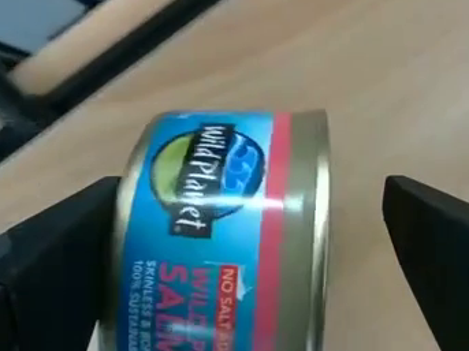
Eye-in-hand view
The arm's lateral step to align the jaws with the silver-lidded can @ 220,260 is 1.0cm left.
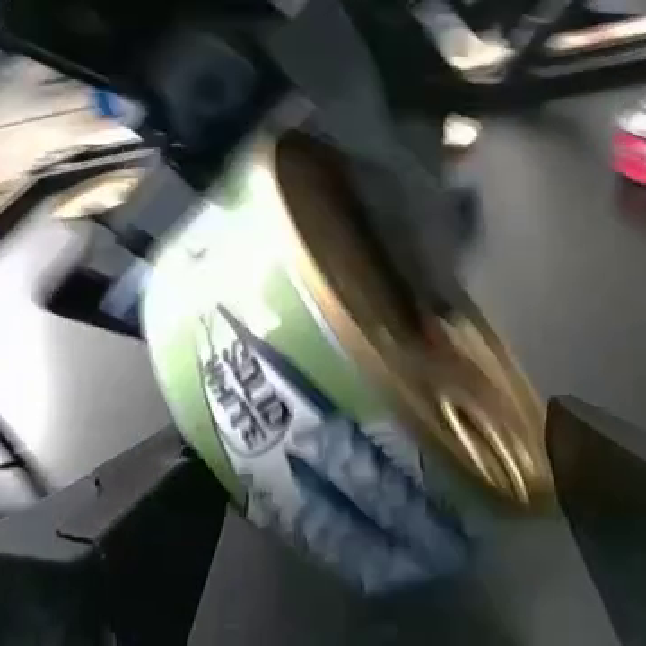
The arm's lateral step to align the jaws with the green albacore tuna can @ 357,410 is 0.8cm left.
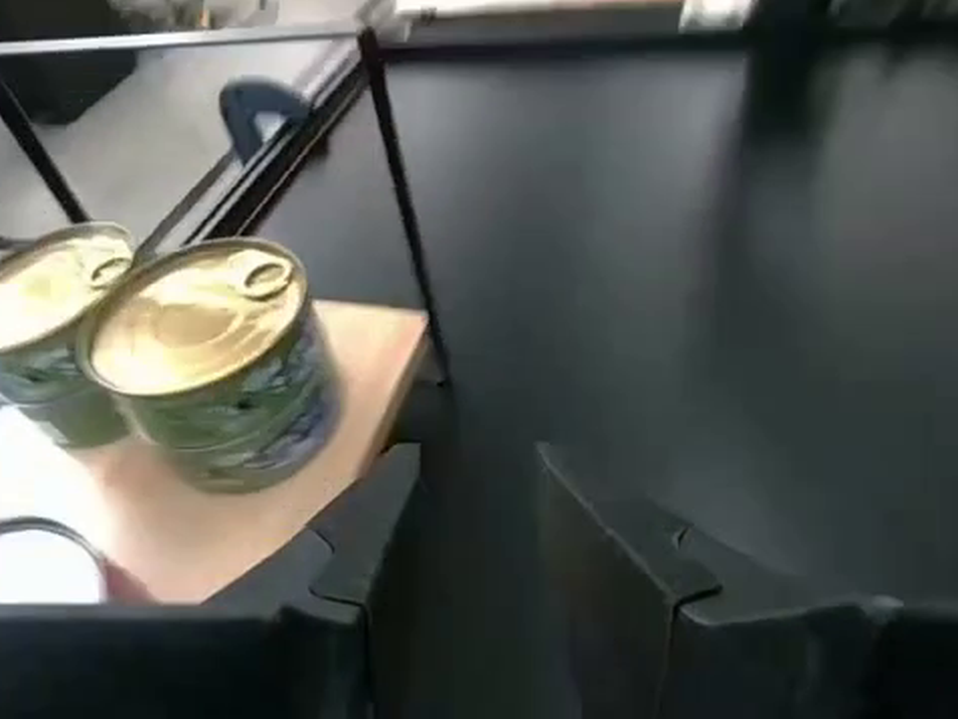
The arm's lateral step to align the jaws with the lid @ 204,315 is 9.5cm left.
